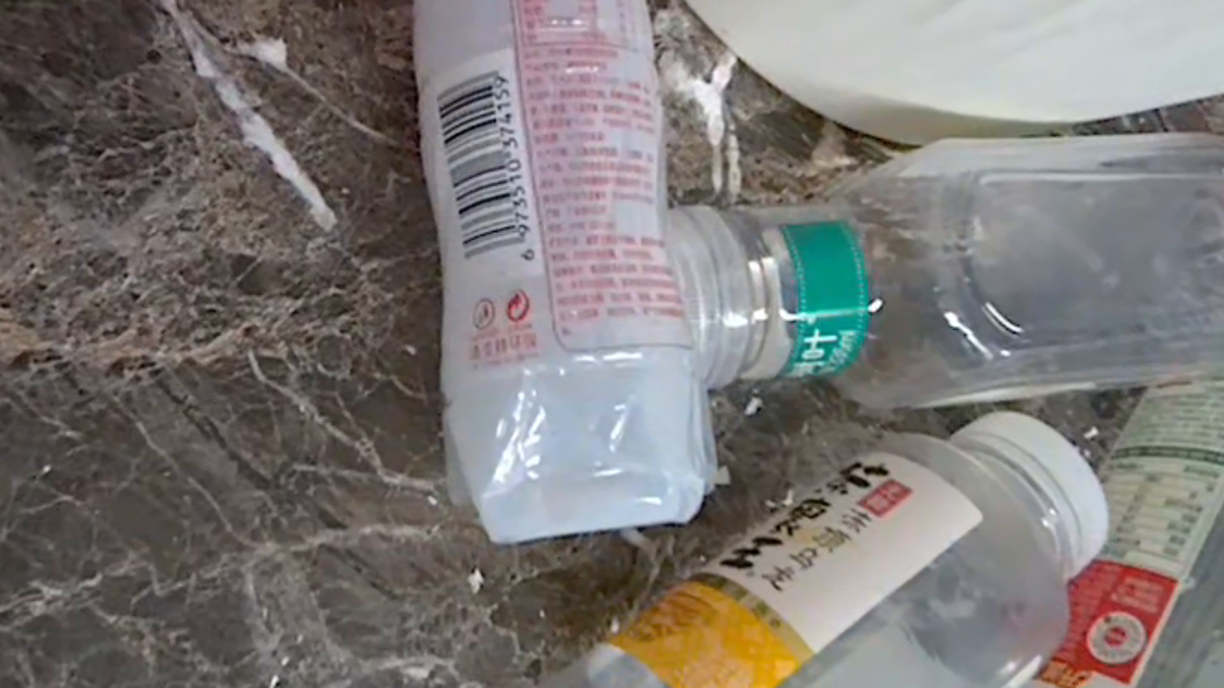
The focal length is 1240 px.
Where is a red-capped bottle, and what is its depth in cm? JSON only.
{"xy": [535, 107], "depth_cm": 25.6}
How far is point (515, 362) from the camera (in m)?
0.244
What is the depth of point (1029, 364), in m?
0.290
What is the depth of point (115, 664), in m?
0.257
